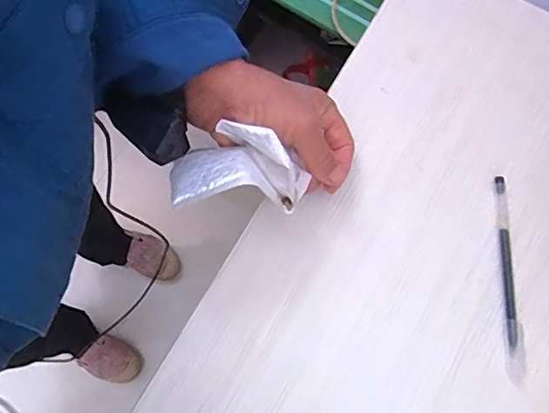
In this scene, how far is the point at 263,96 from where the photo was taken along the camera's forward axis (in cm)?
34.4

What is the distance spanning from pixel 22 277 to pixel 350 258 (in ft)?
0.747

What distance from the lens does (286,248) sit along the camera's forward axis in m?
0.385

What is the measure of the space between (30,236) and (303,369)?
0.213 m

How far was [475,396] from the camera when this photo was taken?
381 mm

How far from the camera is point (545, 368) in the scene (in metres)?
0.385

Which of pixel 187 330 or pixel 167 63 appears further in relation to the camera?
pixel 187 330

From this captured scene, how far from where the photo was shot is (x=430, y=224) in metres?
0.401

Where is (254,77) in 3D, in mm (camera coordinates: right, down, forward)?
(-14, -90, 350)

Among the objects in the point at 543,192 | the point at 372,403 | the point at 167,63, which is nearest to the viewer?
the point at 167,63

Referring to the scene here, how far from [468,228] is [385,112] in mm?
110

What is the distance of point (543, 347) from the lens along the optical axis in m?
0.388

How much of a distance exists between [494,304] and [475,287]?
0.018 meters

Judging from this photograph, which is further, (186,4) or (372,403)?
(372,403)

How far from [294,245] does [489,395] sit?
170 millimetres

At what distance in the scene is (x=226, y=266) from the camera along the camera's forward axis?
384mm

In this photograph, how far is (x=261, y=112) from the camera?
343 mm

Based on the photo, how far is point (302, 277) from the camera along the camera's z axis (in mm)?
383

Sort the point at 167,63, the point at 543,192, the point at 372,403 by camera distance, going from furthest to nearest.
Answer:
the point at 543,192 > the point at 372,403 > the point at 167,63

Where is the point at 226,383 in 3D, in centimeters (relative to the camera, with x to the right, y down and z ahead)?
(-3.5, 12.5, 37.3)

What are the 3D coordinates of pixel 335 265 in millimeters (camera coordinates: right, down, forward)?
(45, 43, 388)

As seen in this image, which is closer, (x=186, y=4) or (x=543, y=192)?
(x=186, y=4)

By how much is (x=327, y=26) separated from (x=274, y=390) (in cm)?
43.3
